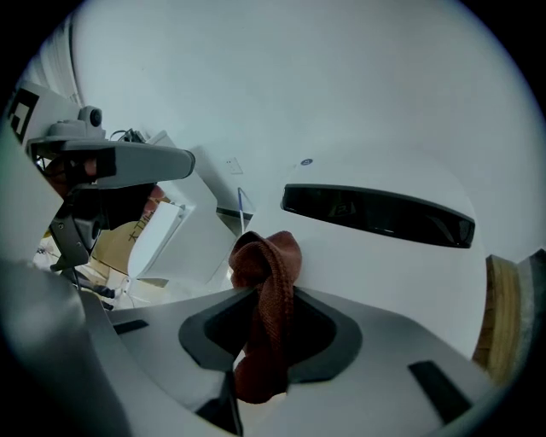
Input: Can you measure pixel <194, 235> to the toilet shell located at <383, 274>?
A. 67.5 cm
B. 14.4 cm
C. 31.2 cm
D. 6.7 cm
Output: A. 67.5 cm
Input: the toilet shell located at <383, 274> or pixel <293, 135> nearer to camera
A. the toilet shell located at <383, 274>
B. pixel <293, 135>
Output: A. the toilet shell located at <383, 274>
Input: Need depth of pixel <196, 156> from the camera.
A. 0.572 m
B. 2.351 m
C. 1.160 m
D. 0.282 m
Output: A. 0.572 m
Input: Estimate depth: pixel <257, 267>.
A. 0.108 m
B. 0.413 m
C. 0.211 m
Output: A. 0.108 m
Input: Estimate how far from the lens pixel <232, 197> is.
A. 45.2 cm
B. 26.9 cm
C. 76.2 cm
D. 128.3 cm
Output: C. 76.2 cm
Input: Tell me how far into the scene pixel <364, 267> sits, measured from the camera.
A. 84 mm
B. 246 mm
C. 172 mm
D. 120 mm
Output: D. 120 mm
